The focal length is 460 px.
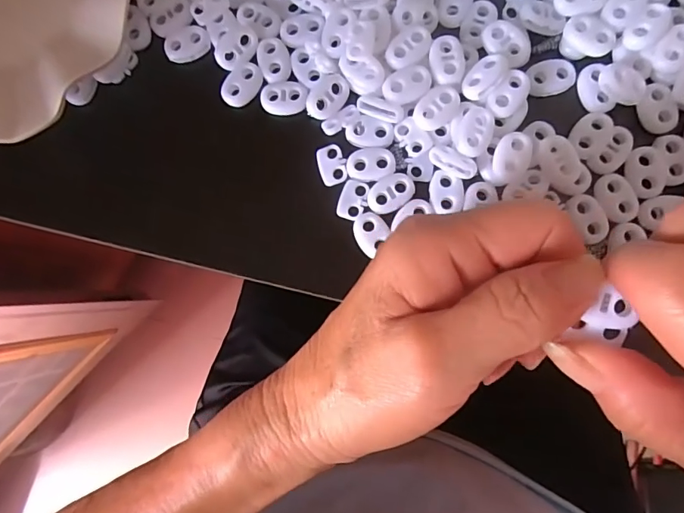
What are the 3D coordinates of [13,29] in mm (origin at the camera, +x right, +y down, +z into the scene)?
(-170, -118, 240)

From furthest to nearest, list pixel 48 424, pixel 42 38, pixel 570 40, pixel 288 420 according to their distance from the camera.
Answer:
1. pixel 48 424
2. pixel 42 38
3. pixel 570 40
4. pixel 288 420

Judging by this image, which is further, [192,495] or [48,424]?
[48,424]

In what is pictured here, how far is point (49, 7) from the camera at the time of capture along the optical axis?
237 mm

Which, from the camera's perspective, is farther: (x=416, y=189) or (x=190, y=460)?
(x=416, y=189)

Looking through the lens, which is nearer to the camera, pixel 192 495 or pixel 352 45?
pixel 192 495

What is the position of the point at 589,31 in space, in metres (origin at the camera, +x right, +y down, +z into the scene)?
(0.110, -0.100, 0.206)

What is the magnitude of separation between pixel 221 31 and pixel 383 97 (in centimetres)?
8.6

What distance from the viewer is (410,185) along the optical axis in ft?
0.699

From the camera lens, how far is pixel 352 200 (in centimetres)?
21.6

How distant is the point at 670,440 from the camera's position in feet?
0.430

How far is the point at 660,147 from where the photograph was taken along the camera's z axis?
0.206 metres

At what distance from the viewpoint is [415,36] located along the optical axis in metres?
0.211

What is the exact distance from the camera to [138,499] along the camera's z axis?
0.177 m

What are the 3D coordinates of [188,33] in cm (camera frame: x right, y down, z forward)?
(-7.5, -10.8, 22.6)

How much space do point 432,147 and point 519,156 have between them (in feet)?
0.124

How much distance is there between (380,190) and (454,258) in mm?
82

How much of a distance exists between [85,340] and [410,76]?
2.465ft

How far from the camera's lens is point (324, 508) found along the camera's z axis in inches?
10.10

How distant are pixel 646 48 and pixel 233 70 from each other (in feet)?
0.616

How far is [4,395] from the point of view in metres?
0.701

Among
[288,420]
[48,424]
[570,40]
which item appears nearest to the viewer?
[288,420]

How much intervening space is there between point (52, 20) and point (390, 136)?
0.181m
